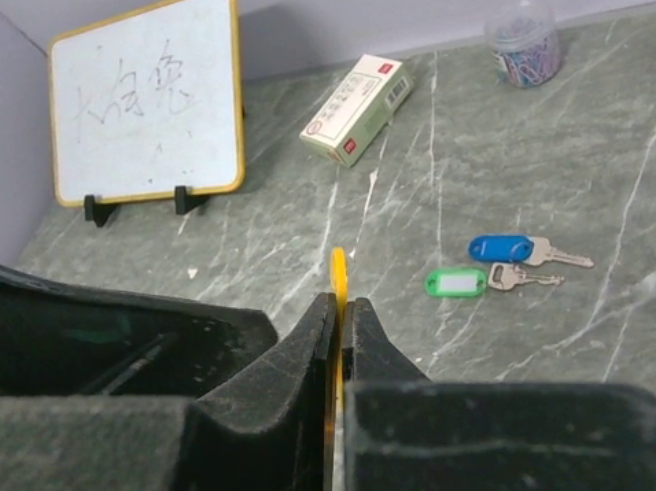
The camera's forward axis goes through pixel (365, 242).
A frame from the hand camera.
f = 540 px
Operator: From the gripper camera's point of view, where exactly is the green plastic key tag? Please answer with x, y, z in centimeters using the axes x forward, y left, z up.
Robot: [41.4, -6.3, -3.0]
